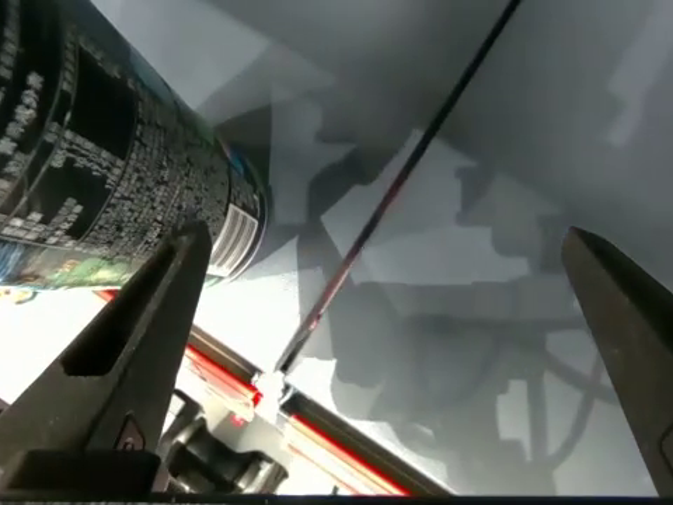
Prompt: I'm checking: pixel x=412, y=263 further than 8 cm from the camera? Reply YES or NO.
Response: YES

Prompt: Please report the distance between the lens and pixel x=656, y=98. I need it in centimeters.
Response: 19.3 cm.

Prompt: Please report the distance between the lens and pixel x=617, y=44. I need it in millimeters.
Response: About 198 mm from the camera.

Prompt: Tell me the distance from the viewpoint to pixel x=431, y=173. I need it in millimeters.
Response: Depth: 197 mm.

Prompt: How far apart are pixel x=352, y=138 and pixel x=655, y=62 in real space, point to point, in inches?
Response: Estimated: 5.5 in.

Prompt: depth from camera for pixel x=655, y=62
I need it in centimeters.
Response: Roughly 19.5 cm.

